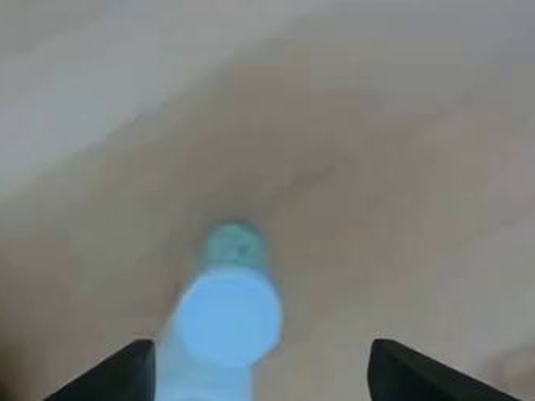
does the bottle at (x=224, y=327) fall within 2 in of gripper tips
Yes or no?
yes
